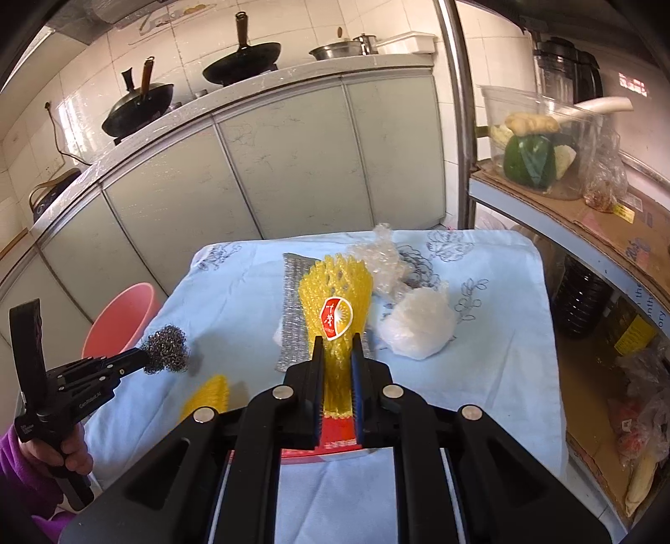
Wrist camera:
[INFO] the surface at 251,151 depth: 0.64 m.
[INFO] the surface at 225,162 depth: 0.62 m.
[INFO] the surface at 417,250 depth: 0.29 m.
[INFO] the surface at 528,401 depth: 0.14 m.
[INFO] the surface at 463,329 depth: 0.22 m.
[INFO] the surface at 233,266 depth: 0.38 m.
